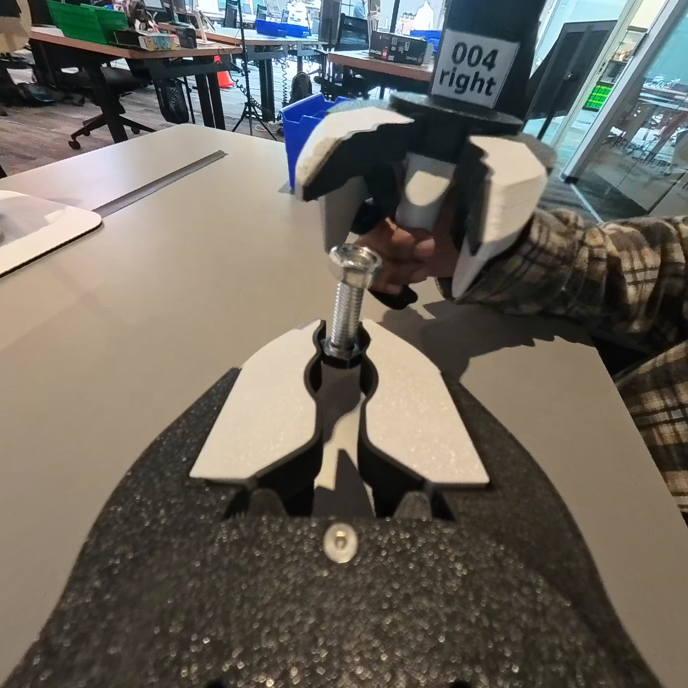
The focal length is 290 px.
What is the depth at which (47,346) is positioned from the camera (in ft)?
0.726

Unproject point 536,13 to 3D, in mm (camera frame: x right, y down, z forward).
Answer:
(90, -155, 135)

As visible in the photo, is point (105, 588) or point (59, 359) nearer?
point (105, 588)

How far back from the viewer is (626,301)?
28.1 cm

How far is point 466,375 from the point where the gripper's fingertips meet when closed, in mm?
157

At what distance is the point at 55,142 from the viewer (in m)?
2.383

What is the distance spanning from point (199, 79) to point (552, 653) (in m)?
3.589

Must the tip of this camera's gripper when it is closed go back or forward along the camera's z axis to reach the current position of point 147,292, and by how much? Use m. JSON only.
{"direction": "forward", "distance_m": 0.130}

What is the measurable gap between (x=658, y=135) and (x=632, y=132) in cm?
30.7

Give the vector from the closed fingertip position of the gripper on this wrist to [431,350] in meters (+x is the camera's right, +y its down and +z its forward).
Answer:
(0.082, 0.016, 0.124)

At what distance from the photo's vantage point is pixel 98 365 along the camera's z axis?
0.215 m

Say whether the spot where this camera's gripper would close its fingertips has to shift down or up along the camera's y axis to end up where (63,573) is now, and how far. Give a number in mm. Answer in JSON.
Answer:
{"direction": "down", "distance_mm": 119}

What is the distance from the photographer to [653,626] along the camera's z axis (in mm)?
150

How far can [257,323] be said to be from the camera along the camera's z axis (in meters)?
0.265

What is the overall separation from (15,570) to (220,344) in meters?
0.159

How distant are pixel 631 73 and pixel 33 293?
4.613 m

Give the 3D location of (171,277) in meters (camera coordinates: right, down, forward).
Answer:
(-0.175, -0.068, 0.294)

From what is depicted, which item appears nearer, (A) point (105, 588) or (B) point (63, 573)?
(A) point (105, 588)

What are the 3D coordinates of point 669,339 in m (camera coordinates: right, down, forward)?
(0.336, -0.004, 0.298)

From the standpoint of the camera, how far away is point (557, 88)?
127.1 cm

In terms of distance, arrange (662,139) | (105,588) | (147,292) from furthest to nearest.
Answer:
(662,139) → (147,292) → (105,588)

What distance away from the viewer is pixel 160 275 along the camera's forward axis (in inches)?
11.52

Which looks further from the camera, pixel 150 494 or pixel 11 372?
pixel 11 372

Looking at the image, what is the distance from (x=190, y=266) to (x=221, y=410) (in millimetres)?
284

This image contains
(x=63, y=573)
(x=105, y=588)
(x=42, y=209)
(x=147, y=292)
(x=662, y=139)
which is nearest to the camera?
(x=105, y=588)

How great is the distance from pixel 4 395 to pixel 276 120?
438.6 cm

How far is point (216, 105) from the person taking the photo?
2.721 metres
